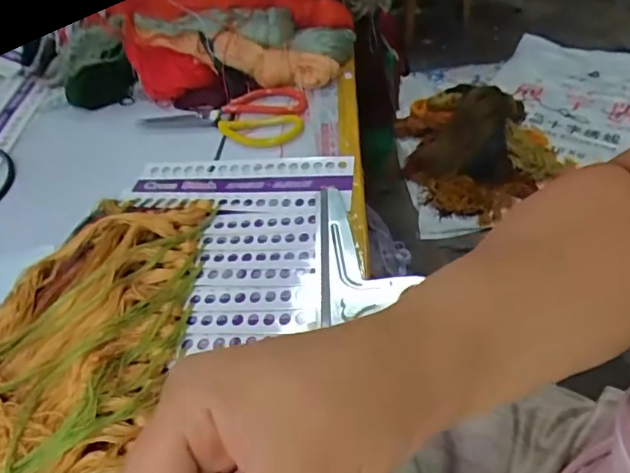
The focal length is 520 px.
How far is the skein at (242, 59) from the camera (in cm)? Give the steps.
Endpoints: (138, 30), (332, 80)
Real span ≈ 26.7 cm
Apparent span = sqrt((332 - 138)^2 + (80 - 30)^2) = 200 px
Distance = focal length * real span / apparent span = 520 * 26.7 / 200 = 69.4 cm
